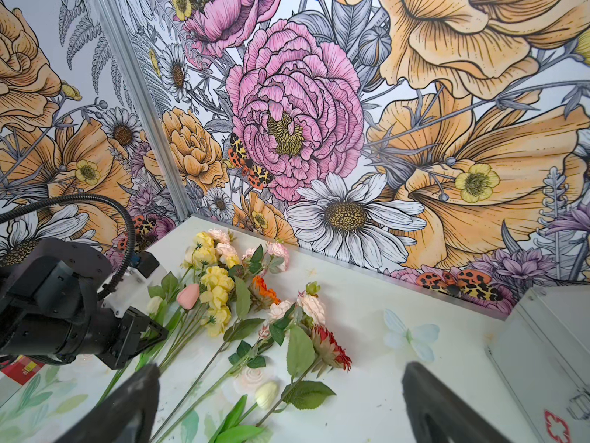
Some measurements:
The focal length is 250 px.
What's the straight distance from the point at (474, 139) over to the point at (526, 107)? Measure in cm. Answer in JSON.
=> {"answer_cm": 6.5}
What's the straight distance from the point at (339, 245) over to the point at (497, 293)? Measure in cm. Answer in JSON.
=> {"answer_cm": 34.3}
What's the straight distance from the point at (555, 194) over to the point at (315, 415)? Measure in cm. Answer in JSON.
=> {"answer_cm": 49.7}
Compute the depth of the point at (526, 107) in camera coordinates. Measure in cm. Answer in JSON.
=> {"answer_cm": 37.5}
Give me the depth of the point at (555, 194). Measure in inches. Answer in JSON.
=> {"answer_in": 16.0}
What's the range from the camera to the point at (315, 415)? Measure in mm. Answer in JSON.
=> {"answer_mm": 396}
